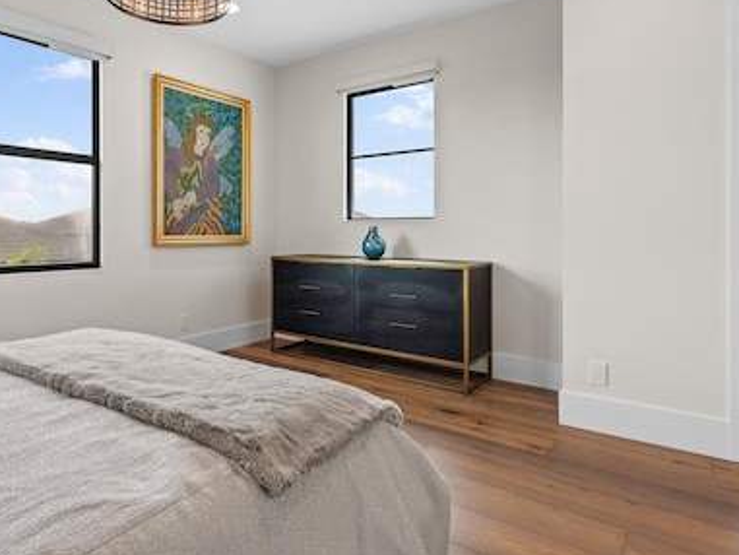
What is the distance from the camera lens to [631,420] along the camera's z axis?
283 cm

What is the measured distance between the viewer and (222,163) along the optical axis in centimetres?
407

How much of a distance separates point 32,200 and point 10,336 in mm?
830

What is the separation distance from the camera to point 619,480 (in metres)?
2.38

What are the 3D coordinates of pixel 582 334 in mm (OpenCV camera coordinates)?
(1089, 280, 2940)

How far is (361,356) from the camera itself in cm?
419

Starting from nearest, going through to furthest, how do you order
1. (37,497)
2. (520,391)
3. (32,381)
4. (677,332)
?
1. (37,497)
2. (32,381)
3. (677,332)
4. (520,391)

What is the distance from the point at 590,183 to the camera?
2.85m

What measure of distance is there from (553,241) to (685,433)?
4.25ft

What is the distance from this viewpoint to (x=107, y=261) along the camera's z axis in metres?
3.24

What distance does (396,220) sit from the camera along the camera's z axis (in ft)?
13.6

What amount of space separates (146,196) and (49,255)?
80 centimetres

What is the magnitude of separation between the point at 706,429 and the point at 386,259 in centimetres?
216

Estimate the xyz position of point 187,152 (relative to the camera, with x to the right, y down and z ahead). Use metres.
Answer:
(-1.44, -0.99, 3.74)

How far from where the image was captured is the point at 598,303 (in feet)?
9.49

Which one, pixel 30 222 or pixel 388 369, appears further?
pixel 388 369

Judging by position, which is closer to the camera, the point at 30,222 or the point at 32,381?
the point at 32,381

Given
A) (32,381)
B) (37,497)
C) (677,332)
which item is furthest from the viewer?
(677,332)

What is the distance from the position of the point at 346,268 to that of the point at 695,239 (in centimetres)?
208

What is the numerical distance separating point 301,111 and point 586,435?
3280 millimetres

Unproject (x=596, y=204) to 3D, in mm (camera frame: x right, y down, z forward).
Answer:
(1148, -399, 2849)

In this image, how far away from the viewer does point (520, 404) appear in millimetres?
3274
